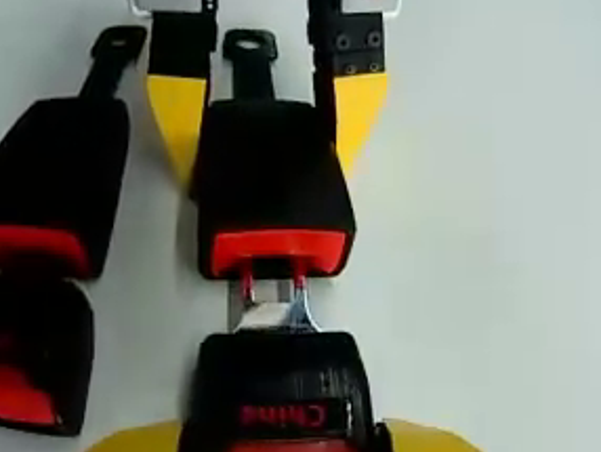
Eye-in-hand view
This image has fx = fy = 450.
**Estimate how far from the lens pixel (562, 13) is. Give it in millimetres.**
346

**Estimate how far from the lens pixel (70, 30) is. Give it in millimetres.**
226

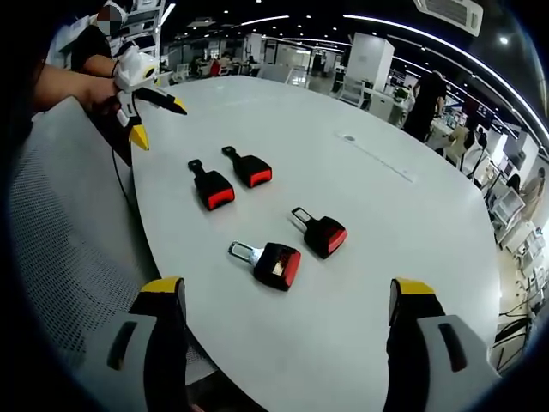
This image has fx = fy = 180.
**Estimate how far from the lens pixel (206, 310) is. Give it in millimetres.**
172

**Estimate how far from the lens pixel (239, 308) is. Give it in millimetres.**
182

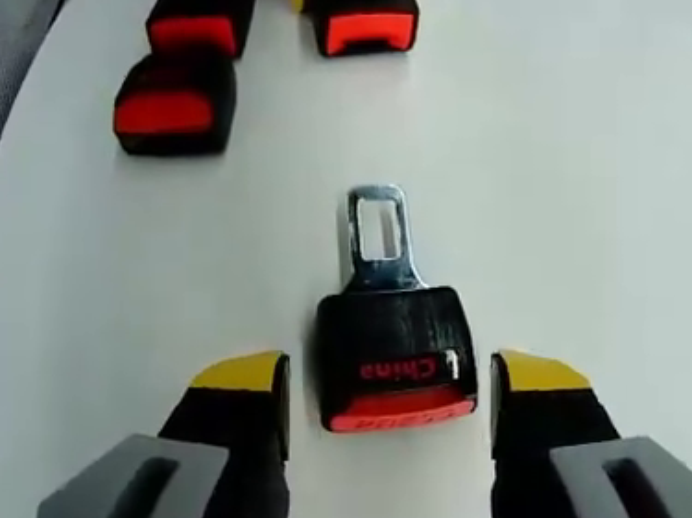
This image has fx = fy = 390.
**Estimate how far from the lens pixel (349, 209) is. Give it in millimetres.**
152

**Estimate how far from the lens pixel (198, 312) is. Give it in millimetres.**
139

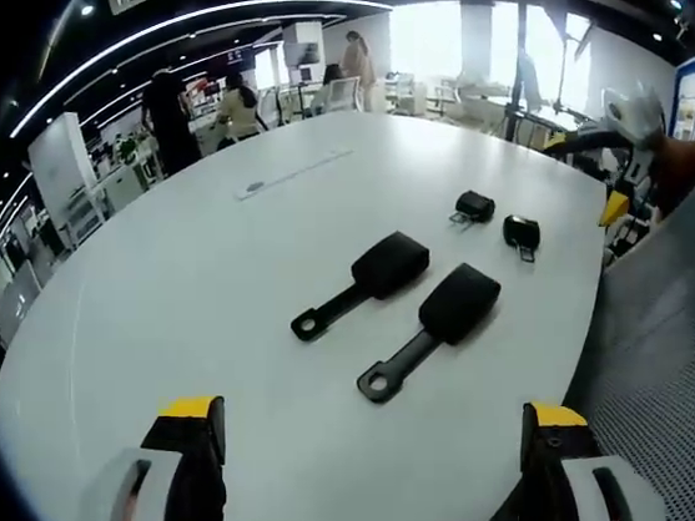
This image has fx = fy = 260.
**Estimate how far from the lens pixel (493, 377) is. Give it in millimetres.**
175

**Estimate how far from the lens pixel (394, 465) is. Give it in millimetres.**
139

